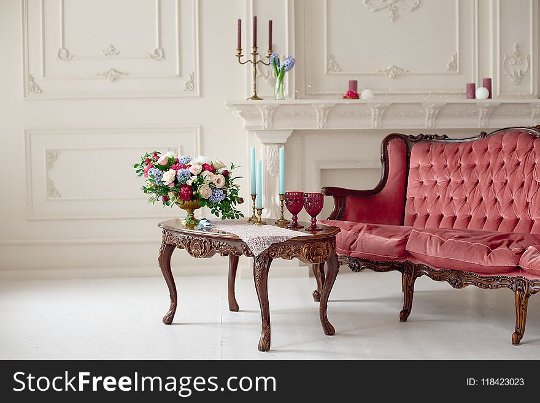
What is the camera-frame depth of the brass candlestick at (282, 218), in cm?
280.1
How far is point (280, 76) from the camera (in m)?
4.14
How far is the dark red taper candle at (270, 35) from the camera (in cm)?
414.5
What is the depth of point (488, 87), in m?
4.27
